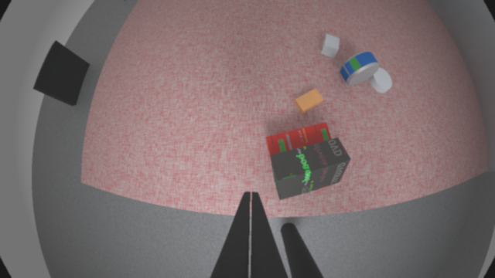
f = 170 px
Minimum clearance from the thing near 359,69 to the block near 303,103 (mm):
64 mm
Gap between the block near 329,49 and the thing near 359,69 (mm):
43 mm
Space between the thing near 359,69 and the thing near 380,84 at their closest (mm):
12 mm
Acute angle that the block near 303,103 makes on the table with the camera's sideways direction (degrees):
29 degrees
